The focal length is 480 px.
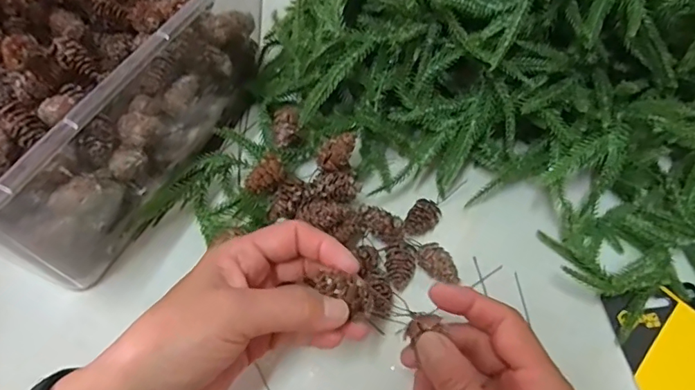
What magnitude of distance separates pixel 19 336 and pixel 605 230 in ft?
1.444

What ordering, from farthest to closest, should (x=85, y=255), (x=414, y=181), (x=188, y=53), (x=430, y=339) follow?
(x=414, y=181), (x=188, y=53), (x=85, y=255), (x=430, y=339)

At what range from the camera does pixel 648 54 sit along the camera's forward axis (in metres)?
0.355

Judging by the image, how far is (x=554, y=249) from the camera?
15.03 inches

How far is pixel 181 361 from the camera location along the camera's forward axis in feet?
0.702

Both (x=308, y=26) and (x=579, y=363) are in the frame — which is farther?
(x=308, y=26)

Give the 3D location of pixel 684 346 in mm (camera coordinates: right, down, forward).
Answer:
(238, 107, 339)

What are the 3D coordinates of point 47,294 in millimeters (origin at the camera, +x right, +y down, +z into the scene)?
(-213, 71, 340)

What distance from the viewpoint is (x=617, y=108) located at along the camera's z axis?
0.372 m

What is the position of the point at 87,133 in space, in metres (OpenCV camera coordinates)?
(-0.170, -0.041, 0.315)

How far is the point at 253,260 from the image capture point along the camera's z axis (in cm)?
25.9

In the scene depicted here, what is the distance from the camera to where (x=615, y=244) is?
1.252 feet

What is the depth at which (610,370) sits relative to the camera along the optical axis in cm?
32.9

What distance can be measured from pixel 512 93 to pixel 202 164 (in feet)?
0.802

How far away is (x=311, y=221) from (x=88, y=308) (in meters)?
0.173

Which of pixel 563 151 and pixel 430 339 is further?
pixel 563 151

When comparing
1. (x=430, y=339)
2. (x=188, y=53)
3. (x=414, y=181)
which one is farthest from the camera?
(x=414, y=181)

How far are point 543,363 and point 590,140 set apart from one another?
0.193 meters

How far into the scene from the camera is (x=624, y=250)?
0.376 m

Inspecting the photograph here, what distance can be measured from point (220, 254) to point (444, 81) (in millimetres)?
239

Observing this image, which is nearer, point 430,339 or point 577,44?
point 430,339

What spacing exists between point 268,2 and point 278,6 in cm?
1.4

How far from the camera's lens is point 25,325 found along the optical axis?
0.334m
